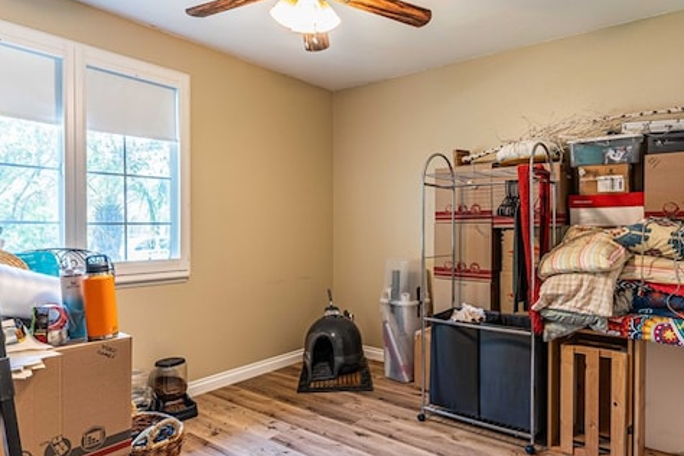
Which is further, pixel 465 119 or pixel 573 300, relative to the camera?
pixel 465 119

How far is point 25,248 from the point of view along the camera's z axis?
8.80 feet

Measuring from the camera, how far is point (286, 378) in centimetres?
373

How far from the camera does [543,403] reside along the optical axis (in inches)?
98.7

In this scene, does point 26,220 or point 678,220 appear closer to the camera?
point 678,220

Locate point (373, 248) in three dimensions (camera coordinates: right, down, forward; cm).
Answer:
(30, 19, 421)

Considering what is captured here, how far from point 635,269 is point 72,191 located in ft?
10.3

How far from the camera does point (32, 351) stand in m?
1.52

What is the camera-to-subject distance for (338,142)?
4499 mm

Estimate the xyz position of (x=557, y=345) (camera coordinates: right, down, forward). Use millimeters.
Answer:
(1211, 658, 2465)

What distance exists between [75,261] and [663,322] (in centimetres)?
260

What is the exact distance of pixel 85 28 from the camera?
9.50 ft

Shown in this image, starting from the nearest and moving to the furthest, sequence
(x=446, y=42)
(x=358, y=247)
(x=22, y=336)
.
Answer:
1. (x=22, y=336)
2. (x=446, y=42)
3. (x=358, y=247)

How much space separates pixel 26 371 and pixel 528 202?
2260 millimetres

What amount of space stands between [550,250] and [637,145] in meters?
0.76

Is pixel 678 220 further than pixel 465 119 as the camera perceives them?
No

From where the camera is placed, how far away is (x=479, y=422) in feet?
8.72

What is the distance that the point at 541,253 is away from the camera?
254 cm

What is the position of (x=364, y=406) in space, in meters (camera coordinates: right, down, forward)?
(0.16, 1.23, 3.13)

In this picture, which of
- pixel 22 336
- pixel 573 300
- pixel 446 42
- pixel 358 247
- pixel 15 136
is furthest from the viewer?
pixel 358 247

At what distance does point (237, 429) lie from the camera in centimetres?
284

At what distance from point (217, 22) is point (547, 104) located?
230 centimetres

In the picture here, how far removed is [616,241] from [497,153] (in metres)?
1.12
